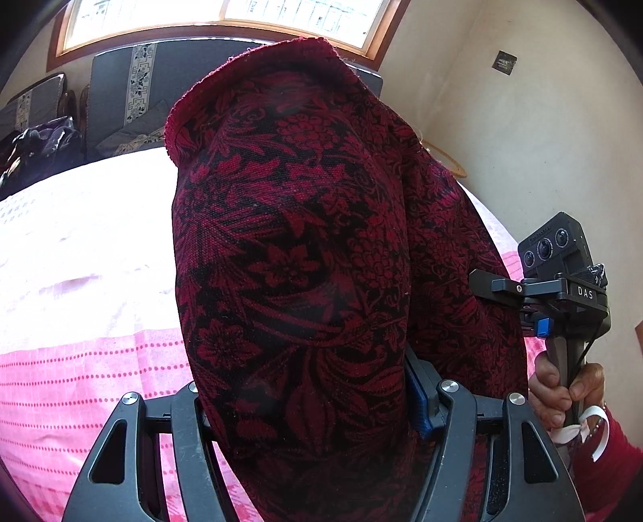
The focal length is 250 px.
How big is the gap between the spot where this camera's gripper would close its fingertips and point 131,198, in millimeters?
295

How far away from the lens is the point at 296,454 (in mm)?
69

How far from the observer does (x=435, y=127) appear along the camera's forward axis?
1619mm

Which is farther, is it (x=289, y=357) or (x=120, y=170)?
(x=120, y=170)

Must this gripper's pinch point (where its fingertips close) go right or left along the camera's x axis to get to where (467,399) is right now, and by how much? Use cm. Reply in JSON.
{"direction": "right", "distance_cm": 5.2}

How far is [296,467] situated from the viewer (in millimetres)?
68

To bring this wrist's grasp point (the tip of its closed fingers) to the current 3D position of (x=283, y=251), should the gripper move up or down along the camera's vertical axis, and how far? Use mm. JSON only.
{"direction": "up", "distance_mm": 41}

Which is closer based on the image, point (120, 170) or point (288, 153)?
point (288, 153)

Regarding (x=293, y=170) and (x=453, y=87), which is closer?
(x=293, y=170)

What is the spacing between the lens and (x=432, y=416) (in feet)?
0.229

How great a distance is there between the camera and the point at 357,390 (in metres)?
0.073

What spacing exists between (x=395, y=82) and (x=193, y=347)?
6.295ft

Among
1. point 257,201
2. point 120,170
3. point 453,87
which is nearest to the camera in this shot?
point 257,201

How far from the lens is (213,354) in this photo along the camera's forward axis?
0.216ft

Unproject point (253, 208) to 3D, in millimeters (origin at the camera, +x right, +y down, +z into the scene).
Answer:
(-20, -18, 67)

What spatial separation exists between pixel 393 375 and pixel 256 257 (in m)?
0.060

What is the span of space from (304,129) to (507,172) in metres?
1.807

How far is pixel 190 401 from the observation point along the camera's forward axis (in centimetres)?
7.2

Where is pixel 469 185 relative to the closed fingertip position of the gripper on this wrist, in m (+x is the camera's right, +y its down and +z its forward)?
(1.076, -0.677, 1.379)

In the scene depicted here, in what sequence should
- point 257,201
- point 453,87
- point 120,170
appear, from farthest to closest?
point 453,87 → point 120,170 → point 257,201

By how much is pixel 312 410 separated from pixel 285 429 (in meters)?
0.011

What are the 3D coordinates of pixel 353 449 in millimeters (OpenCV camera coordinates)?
(12, 65, 74)

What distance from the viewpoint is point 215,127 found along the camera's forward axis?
0.075 m

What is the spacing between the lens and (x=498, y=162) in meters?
1.259

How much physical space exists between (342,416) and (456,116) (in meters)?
2.102

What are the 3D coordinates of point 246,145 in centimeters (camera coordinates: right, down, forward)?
(-2.5, -4.2, 7.1)

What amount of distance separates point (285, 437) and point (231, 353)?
0.034 metres
